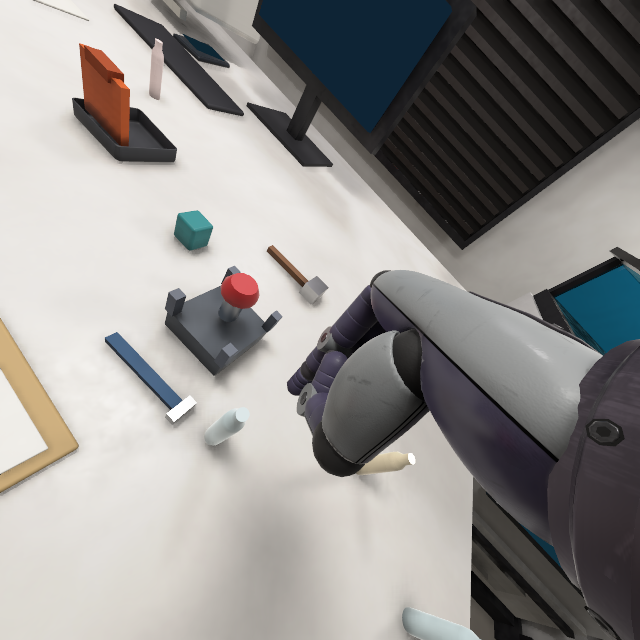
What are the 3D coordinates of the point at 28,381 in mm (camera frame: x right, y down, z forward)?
(-338, 71, 284)

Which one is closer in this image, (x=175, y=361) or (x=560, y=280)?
(x=175, y=361)

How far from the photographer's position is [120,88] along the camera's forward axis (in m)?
0.448

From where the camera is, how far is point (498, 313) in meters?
0.067

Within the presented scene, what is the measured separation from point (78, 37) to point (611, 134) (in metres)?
2.678

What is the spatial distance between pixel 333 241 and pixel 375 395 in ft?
2.796

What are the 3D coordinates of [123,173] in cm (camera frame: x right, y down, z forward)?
(-41.7, -31.1, 51.9)

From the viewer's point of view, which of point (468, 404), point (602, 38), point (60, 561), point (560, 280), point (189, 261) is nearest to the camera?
point (468, 404)

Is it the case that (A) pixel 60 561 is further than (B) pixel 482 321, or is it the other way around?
(A) pixel 60 561

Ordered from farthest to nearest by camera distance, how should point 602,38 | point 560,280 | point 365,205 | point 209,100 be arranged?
point 560,280
point 602,38
point 365,205
point 209,100

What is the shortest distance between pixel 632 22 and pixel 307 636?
2864 millimetres

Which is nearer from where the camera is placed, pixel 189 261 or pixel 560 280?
pixel 189 261

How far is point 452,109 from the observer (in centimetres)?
184.2

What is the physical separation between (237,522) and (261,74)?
6.661 ft

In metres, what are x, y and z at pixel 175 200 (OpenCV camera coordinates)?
(-0.331, -0.274, 0.561)

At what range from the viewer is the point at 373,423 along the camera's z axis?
0.271 feet

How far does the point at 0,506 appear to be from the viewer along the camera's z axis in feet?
0.778

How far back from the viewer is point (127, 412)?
0.325m

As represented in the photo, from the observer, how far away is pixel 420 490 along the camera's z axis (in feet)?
1.723

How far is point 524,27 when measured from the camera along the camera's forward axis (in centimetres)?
154.1

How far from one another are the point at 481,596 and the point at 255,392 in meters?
1.937

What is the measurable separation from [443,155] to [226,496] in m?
2.554

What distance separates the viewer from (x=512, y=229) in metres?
2.089
